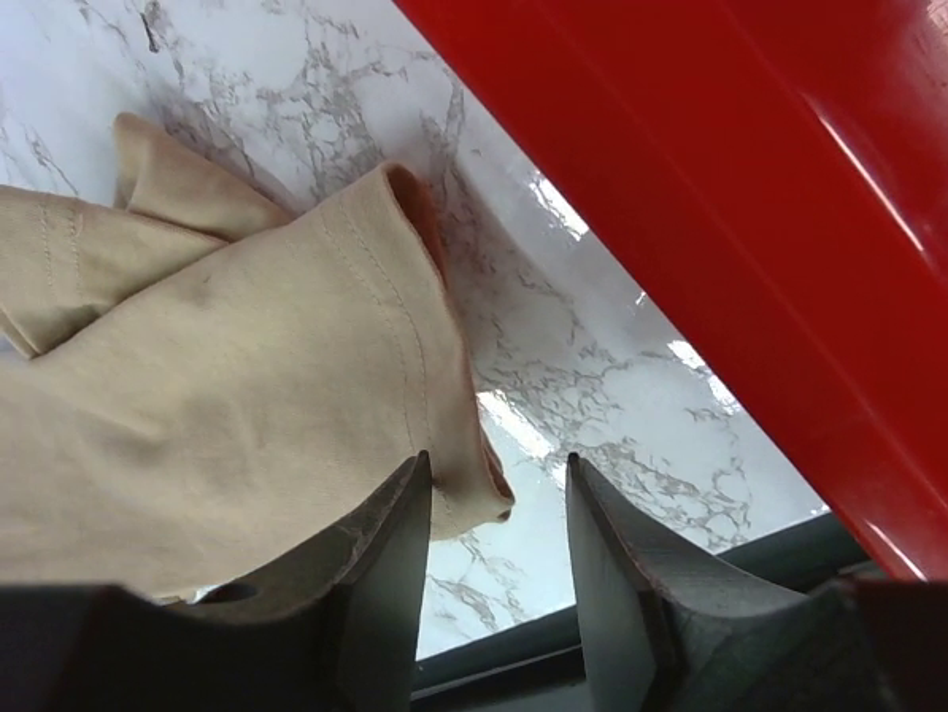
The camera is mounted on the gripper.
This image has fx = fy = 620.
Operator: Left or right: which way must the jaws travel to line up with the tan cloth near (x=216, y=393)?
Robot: Left.
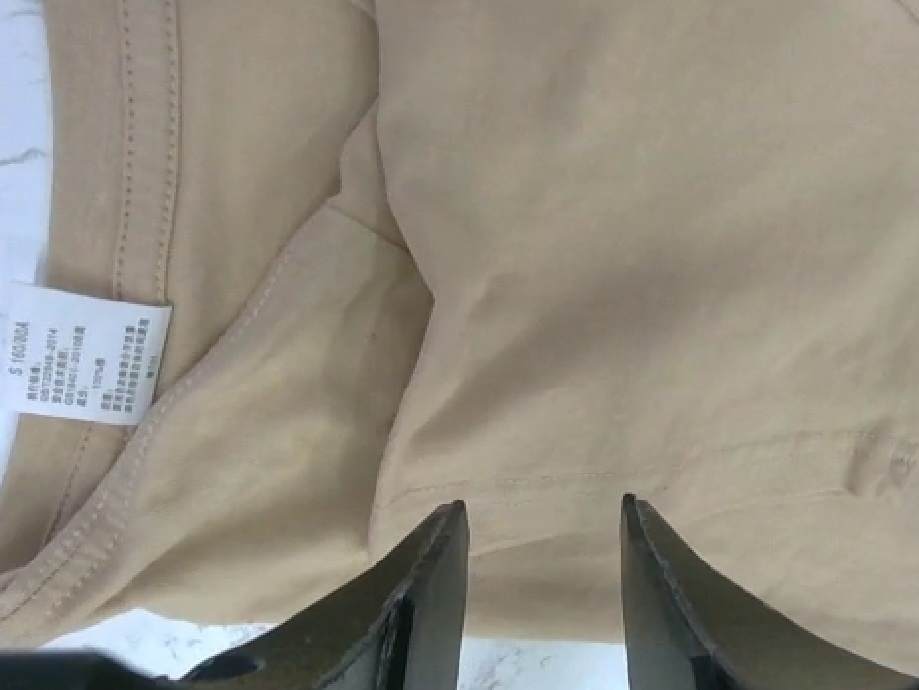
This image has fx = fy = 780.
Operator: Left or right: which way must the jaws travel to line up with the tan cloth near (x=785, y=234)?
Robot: Right.
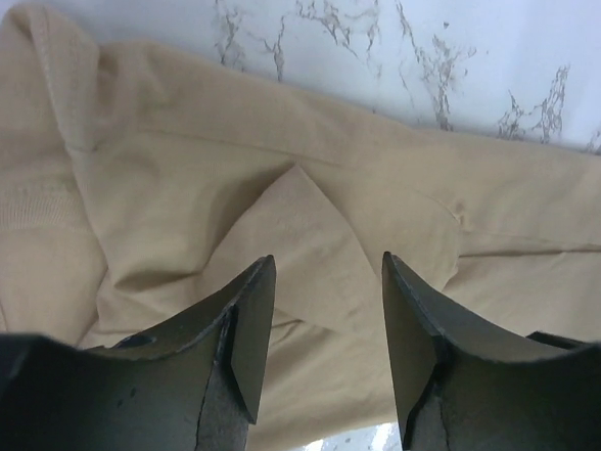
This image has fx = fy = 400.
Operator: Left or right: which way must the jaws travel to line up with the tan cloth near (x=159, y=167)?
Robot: Left.
